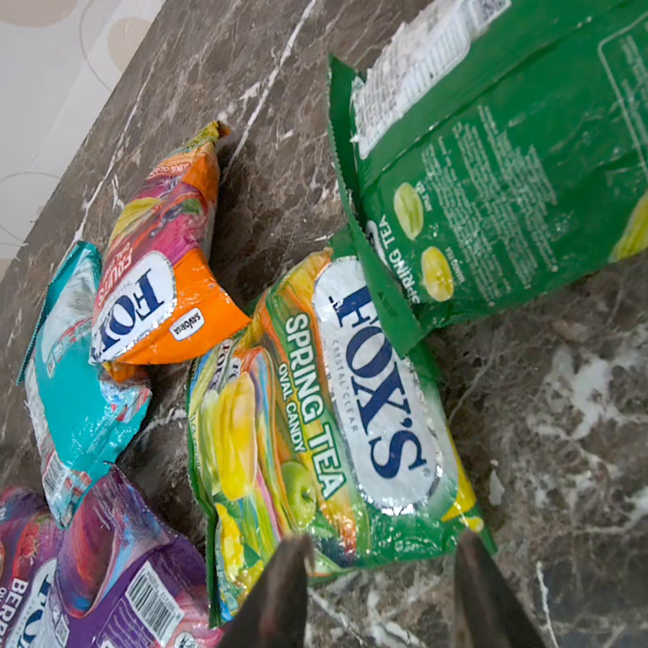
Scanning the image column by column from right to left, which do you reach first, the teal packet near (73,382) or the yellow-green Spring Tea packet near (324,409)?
The yellow-green Spring Tea packet

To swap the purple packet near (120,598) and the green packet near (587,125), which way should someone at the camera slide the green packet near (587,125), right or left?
Left

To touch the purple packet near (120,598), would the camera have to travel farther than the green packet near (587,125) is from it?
Yes

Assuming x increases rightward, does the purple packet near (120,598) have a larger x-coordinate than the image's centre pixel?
No

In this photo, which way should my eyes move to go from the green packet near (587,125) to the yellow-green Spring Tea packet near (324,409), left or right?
Left

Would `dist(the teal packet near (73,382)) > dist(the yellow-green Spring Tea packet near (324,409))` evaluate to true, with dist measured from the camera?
Yes

